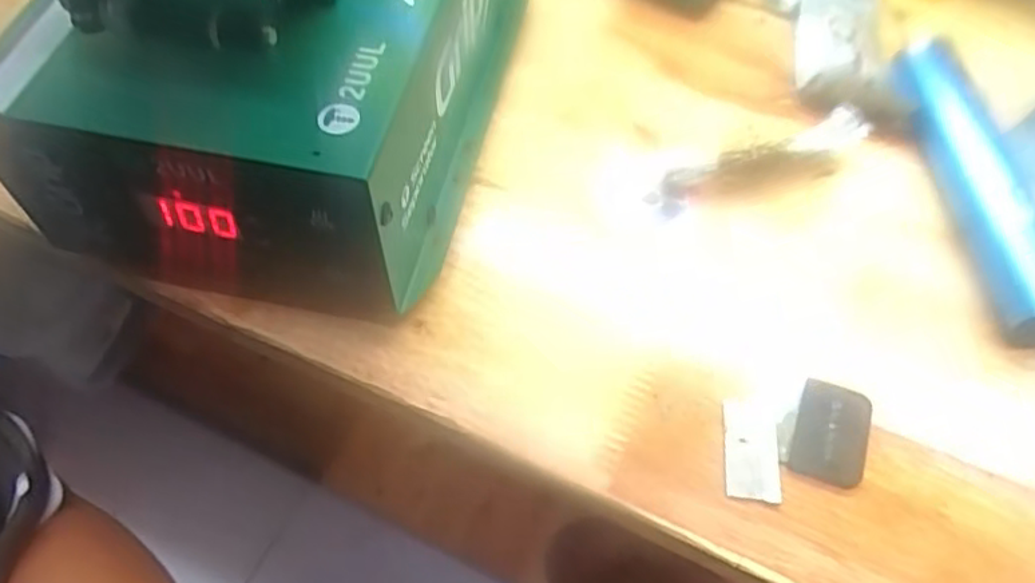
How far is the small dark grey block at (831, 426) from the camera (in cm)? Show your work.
Edge pixels: (843, 387), (812, 478)
Actual size ~ 3.6 cm
Size in pixels = sqrt((843 - 812)**2 + (478 - 387)**2) = 96 px
Focal length ~ 780 px
Distance from the camera = focal length * actual size / size in pixels = 780 * 3.6 / 96 = 29.2 cm
